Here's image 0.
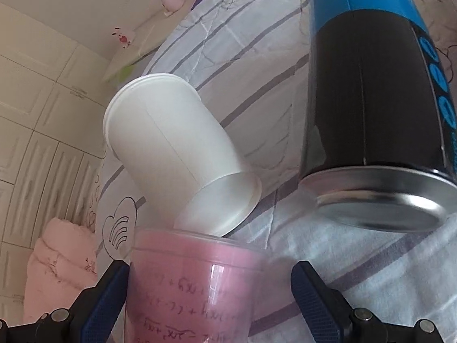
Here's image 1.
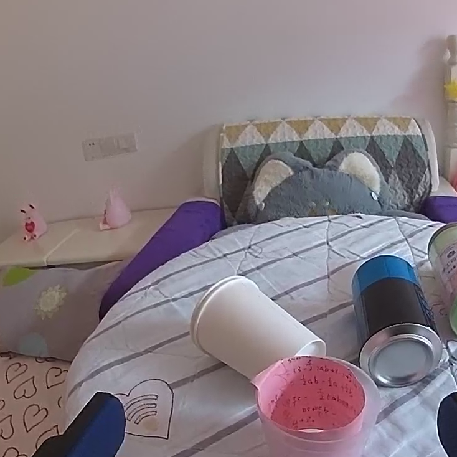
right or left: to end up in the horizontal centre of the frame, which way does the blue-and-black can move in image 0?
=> left
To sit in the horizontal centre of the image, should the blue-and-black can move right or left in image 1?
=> left
